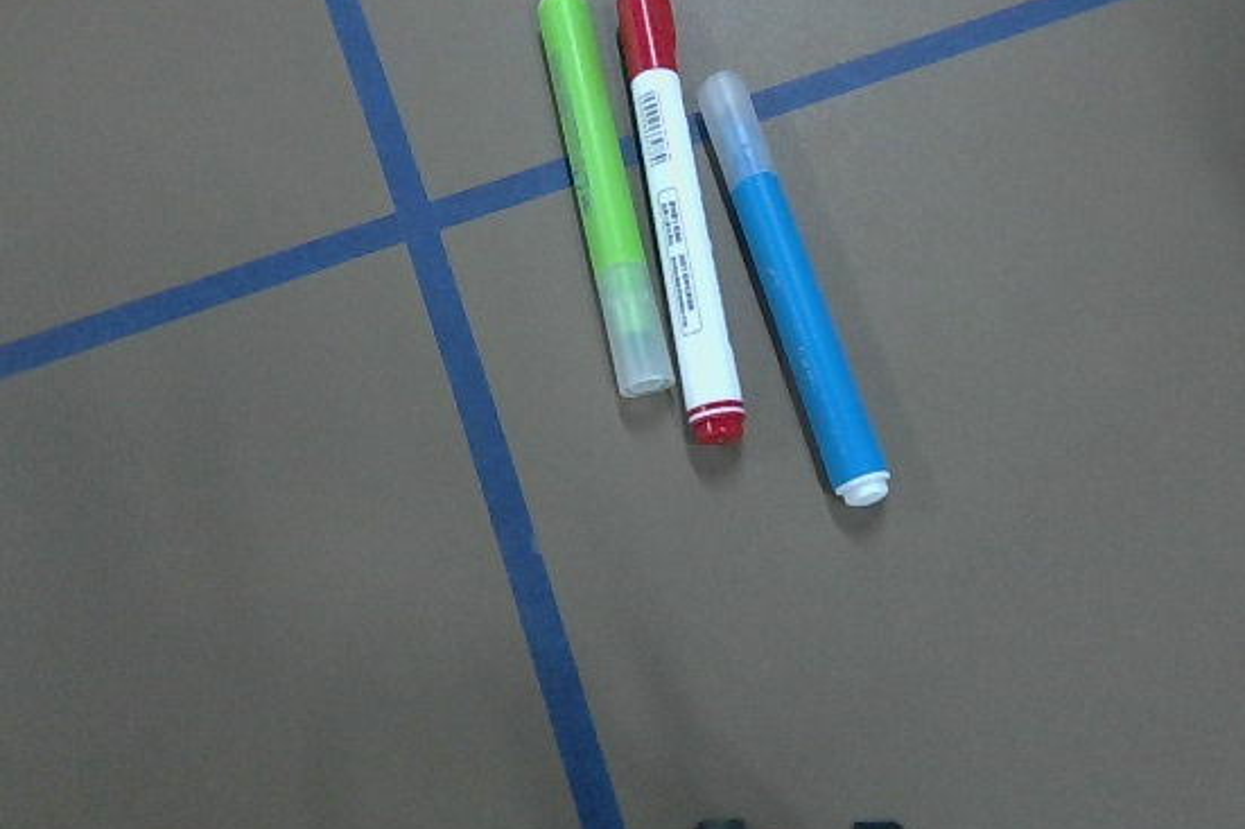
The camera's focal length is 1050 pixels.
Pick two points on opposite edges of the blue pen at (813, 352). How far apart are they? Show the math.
Physical size ≈ 13.4 cm
Endpoints: (711, 78), (869, 503)
Apparent size = √((869 − 711)² + (503 − 78)²) = 453 px
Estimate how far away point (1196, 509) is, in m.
0.285
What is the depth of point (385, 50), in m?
0.331
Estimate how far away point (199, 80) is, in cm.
32.6
